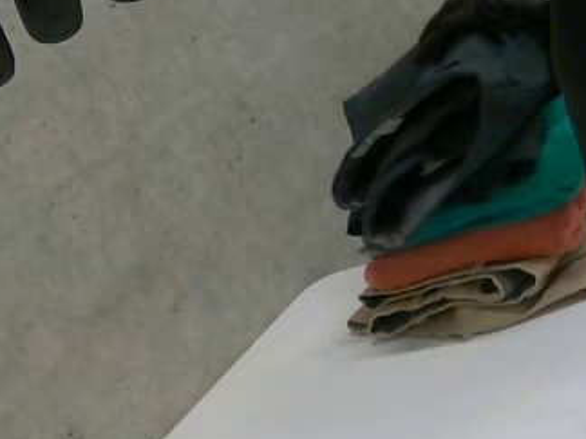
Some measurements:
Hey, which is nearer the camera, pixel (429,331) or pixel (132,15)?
pixel (429,331)

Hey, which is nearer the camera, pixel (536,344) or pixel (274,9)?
pixel (536,344)

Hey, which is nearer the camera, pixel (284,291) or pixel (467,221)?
pixel (467,221)

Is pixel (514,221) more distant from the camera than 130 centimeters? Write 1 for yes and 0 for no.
0

